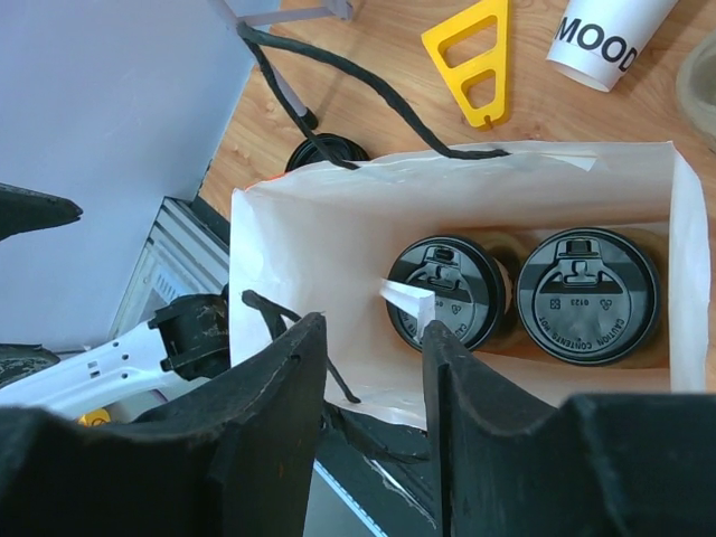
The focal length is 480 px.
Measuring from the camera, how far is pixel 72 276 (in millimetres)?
751

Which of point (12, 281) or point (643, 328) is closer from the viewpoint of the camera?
point (643, 328)

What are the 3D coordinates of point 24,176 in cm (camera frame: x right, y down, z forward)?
(-41.8, -11.6, 62.9)

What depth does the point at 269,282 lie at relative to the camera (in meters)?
0.29

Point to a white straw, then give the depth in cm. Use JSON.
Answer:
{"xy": [410, 300], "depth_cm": 31.9}

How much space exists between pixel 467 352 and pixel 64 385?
0.48 meters

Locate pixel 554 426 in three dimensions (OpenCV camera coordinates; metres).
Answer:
(0.015, 0.012, 0.035)

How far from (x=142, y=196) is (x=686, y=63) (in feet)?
2.32

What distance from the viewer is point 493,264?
32.7cm

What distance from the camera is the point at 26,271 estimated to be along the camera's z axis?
0.70 metres

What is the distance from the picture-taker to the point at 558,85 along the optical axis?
43.1 centimetres

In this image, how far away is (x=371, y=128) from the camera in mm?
552

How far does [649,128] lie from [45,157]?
0.69 m

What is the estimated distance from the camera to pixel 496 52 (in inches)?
17.77

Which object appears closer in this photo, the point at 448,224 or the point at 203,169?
the point at 448,224

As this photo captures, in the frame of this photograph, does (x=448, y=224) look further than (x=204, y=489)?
Yes

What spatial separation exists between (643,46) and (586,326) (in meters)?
0.24

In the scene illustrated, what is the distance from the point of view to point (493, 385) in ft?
0.29
